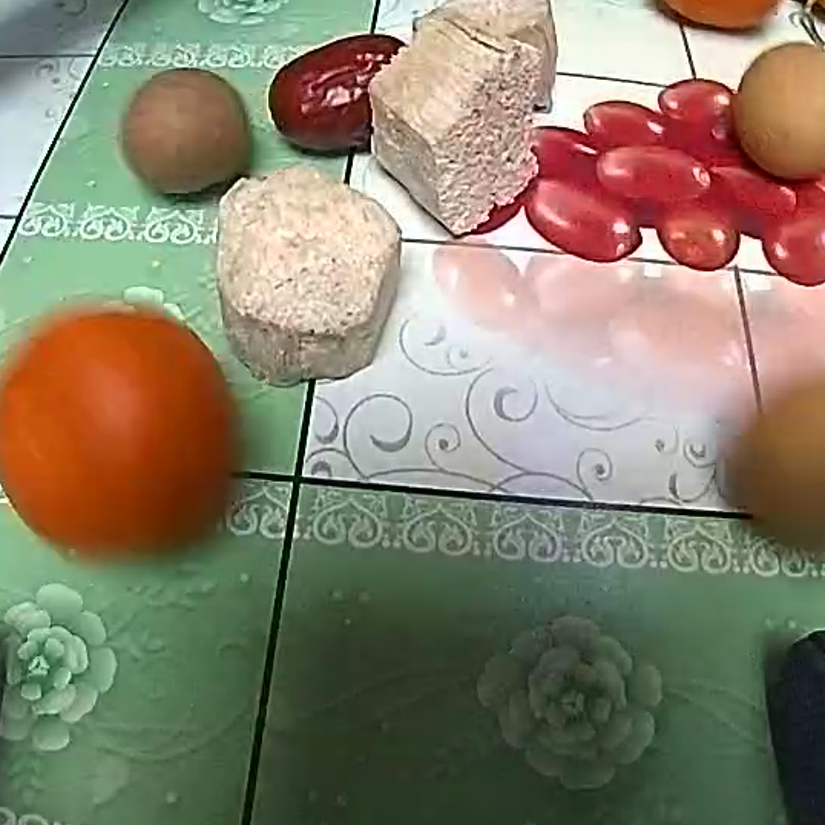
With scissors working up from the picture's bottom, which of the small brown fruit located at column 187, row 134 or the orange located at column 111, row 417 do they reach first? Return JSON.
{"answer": "the orange"}
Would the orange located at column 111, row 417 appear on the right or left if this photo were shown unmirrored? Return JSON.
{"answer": "left"}
